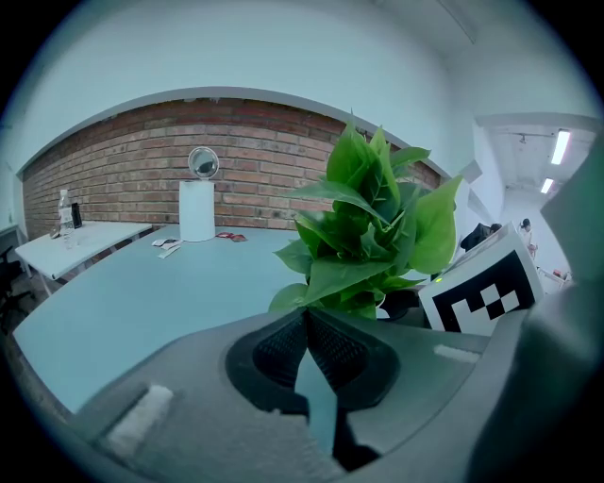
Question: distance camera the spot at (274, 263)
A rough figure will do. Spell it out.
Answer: Fifteen inches

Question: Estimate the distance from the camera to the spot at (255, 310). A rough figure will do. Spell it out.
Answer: Nine inches

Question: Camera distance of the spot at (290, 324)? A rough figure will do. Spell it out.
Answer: Three inches

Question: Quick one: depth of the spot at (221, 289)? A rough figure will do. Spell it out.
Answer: Ten inches

